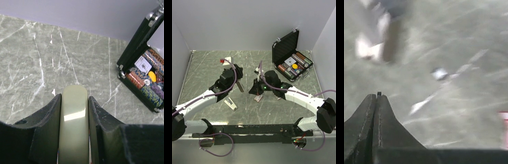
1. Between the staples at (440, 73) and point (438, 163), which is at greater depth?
staples at (440, 73)
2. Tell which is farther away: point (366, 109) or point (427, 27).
point (427, 27)
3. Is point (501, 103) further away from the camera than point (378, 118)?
Yes.
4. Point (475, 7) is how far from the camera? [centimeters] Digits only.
29.3
